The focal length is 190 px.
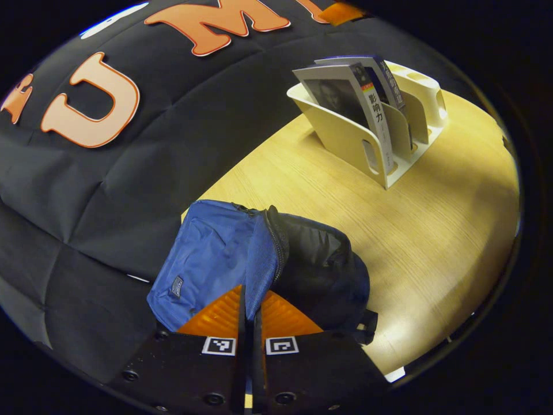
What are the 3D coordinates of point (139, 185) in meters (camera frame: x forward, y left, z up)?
(0.477, 0.442, 0.085)

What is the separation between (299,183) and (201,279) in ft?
1.024

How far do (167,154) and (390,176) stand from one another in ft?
1.879

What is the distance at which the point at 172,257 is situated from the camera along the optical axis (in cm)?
32.6

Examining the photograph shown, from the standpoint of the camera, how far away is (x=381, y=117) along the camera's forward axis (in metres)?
0.213

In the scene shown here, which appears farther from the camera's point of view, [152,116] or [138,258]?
[138,258]

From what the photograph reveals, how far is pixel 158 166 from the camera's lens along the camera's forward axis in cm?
47.1

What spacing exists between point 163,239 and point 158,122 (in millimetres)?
488

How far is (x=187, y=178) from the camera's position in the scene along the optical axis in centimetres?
55.7

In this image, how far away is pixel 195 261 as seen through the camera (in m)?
0.308

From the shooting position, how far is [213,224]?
1.097 ft

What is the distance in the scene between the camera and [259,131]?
0.553 meters

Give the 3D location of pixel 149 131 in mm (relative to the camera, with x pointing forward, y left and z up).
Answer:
(378, 338, 248)

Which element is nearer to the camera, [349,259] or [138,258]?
[349,259]

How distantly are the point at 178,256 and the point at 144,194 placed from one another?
1.149 feet

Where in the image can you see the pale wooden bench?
(423,230)

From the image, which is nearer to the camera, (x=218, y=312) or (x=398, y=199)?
(x=218, y=312)

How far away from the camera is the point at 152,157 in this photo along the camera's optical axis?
439 millimetres
